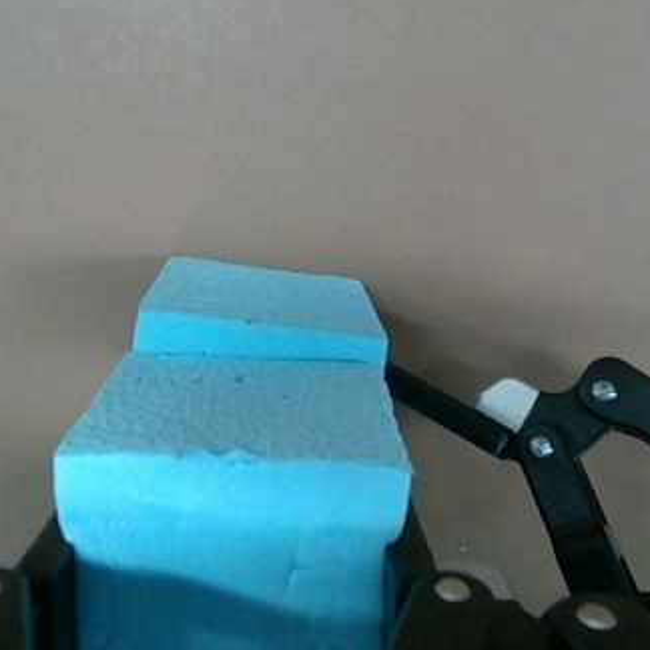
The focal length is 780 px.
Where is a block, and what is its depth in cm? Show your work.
Location: (209, 307)
Edges: (143, 303), (375, 315)
Apparent size = √((375 - 143)² + (315 - 303)²) = 232 px
True size ≈ 5.8 cm
Distance from the camera = focal length × true size / apparent size = 780 × 5.8 / 232 = 19.5 cm
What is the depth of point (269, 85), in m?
0.23
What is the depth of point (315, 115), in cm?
23.2
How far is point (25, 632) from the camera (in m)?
0.10
